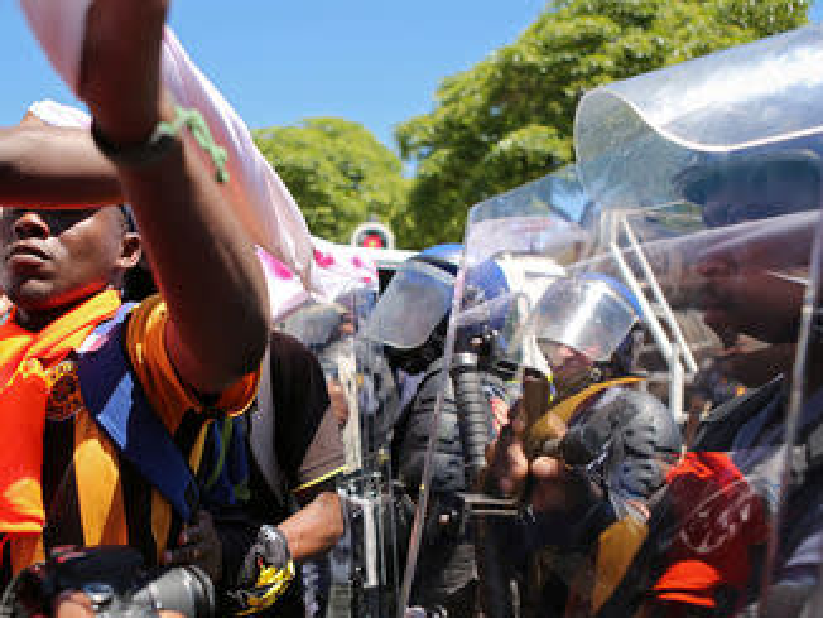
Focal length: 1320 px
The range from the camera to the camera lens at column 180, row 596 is 122.6cm.
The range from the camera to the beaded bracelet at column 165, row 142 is 105.3cm.
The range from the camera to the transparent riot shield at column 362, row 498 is 286.8cm.
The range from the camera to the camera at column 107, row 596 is 115.6cm.
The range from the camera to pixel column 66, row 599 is 114.3cm.
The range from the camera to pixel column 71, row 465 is 140.6cm.
